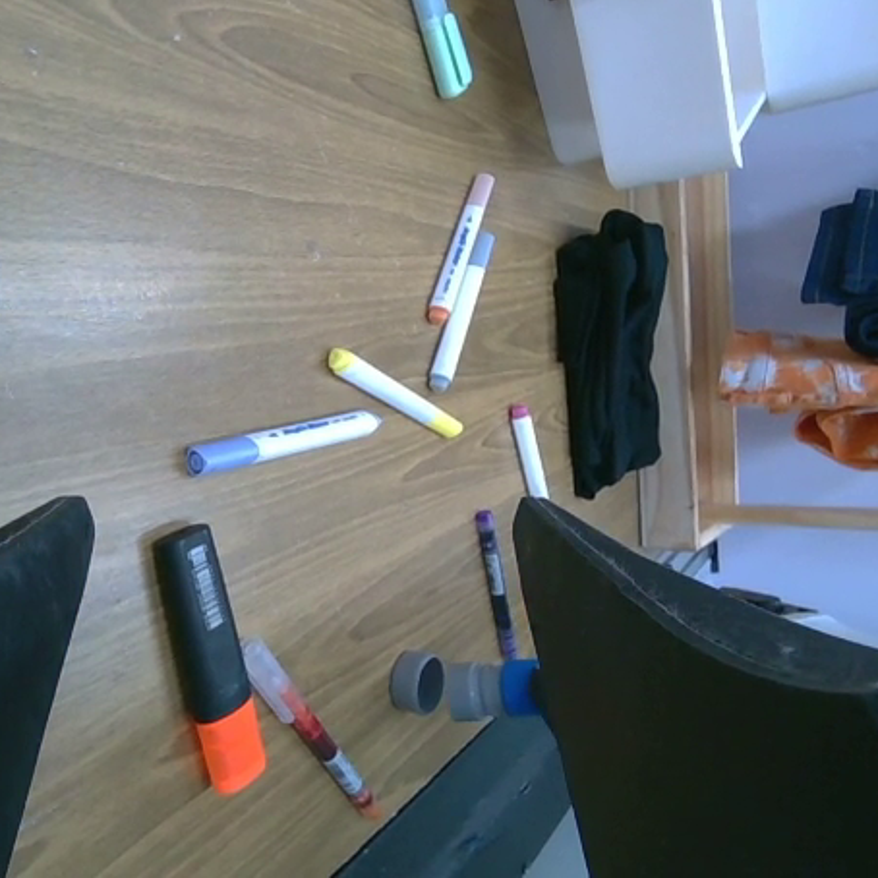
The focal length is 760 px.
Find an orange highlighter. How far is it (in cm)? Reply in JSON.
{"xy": [217, 693], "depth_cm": 29.1}
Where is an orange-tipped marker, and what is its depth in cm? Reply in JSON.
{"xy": [478, 196], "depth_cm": 48.9}
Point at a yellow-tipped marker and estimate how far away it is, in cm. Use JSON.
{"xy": [347, 364], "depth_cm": 37.1}
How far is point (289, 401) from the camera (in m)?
0.35
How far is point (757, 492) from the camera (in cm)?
96.7
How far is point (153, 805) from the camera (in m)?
0.28
